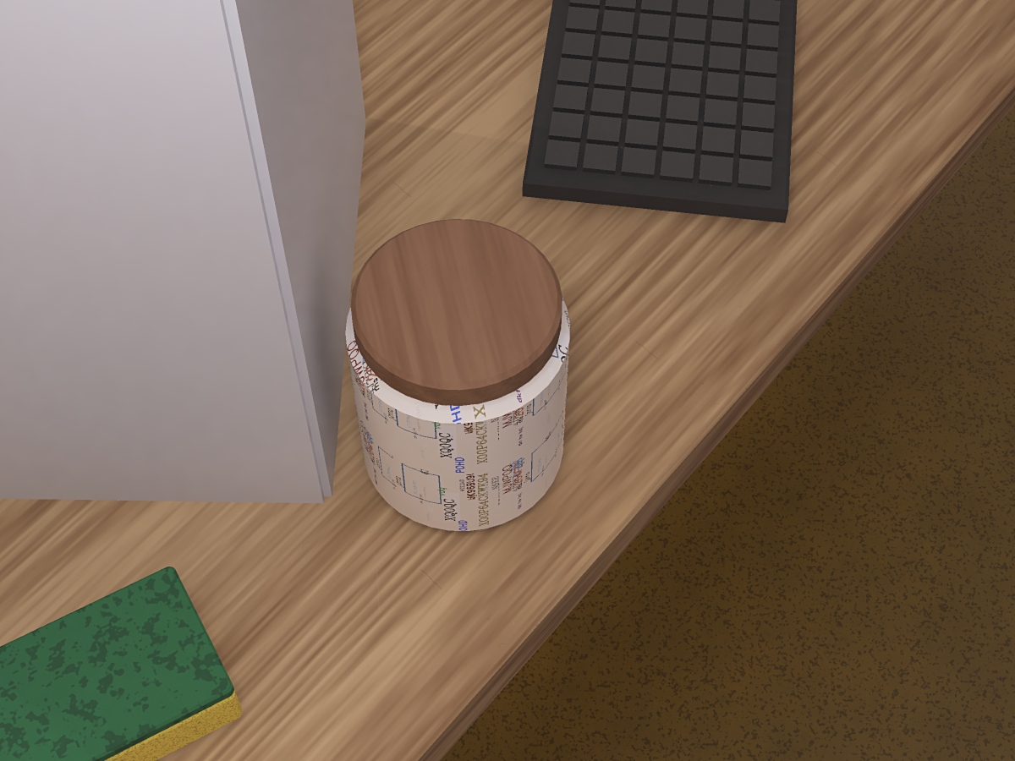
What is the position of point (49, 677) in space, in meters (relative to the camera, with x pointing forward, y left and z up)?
(0.599, 0.177, -0.115)

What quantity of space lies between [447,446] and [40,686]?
0.599 feet

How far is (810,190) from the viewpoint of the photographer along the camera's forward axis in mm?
772

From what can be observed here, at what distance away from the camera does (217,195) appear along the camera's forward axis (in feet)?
1.647

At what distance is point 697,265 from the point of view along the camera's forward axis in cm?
74.6

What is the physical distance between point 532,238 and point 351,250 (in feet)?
0.291

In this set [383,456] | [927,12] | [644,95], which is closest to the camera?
[383,456]

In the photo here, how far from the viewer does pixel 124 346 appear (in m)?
0.575

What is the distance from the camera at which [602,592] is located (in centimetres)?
133.1

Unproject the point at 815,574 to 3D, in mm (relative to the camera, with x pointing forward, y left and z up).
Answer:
(1341, -267, -168)

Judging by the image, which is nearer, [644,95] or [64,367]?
[64,367]

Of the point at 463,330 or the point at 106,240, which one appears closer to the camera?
the point at 106,240

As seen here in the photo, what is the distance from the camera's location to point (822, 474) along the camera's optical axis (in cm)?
139.5

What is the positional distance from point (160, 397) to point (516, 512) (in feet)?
0.520

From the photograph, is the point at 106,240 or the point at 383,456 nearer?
the point at 106,240

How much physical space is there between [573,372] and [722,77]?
189 millimetres

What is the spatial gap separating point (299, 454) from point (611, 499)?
13.8cm

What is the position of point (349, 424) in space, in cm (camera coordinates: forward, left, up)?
(69.7, 7.1, -2.0)

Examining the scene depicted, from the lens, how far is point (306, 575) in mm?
656

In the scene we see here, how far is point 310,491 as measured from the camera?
26.22 inches

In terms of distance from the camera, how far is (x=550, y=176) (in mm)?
759

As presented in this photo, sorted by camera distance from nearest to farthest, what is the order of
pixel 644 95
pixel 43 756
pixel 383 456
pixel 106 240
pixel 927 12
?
pixel 106 240, pixel 43 756, pixel 383 456, pixel 644 95, pixel 927 12

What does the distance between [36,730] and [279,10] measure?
28.5cm
